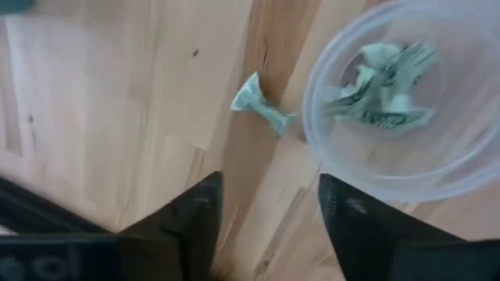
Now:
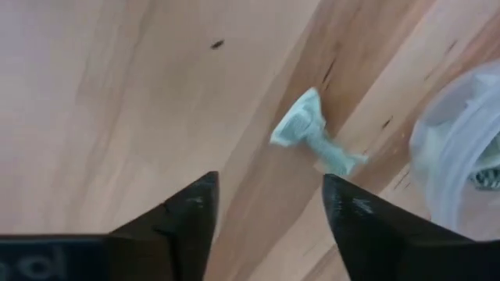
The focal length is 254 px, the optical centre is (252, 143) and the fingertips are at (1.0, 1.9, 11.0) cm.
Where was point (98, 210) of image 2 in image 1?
[149, 168]
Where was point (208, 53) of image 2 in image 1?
[192, 60]
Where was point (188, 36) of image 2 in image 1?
[179, 50]
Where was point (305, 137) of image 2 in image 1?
[249, 104]
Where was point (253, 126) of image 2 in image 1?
[225, 102]
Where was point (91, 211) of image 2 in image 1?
[145, 169]
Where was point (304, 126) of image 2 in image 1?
[248, 97]
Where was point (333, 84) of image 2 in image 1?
[270, 65]
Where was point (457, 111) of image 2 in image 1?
[355, 73]
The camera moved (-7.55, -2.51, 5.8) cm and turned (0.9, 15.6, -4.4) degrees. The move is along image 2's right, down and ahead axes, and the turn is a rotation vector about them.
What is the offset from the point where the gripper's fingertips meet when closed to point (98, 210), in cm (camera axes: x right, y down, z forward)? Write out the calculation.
Match in image 1: (149, 168)
Lens distortion: small
Without the rotation = (149, 168) rotated by (-0.9, -15.6, 4.4) degrees = (53, 164)
Disparity in y = 164 − 210 = -46 px
Pixels from centre = 164 − 143 = 21 px
Depth = (focal length × move down − pixels from centre × move ahead) ÷ disparity = (254 × (-2.51) − 21 × 5.8) ÷ (-46) = (-637.54 − 121.8) ÷ (-46) = -759.34 ÷ (-46) = 16.5 cm
Right of the camera = (x − centre x) × depth ÷ focal length = (98 − 252) × 16.5 ÷ 254 = -10.0 cm
Down from the camera = (y − centre y) × depth ÷ focal length = (210 − 143) × 16.5 ÷ 254 = 4.4 cm
Offset = (right, down, depth) − fingertips = (-10.0, 4.4, 16.5) − (1.0, 1.9, 11.0) = (-11.0, 2.5, 5.5) cm
Between the fingers? no
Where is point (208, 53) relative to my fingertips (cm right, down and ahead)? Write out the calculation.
Match in image 1: (192, 60)
Lens distortion: small
Without the rotation = (192, 60) rotated by (-0.9, -15.6, 4.4) degrees = (120, 48)
Disparity in x = 120 − 208 = -88 px
Pixels from centre = 120 − 252 = -132 px
Depth = (focal length × move right − pixels from centre × move ahead) ÷ disparity = (254 × (-7.55) − (-132) × 5.8) ÷ (-88) = (-1917.7 − (-765.6)) ÷ (-88) = -1152.1 ÷ (-88) = 13.1 cm
Right of the camera = (x − centre x) × depth ÷ focal length = (208 − 252) × 13.1 ÷ 254 = -2.3 cm
Down from the camera = (y − centre y) × depth ÷ focal length = (53 − 143) × 13.1 ÷ 254 = -4.6 cm
Offset = (right, down, depth) − fingertips = (-2.3, -4.6, 13.1) − (1.0, 1.9, 11.0) = (-3.3, -6.5, 2.1) cm
Between the fingers? no
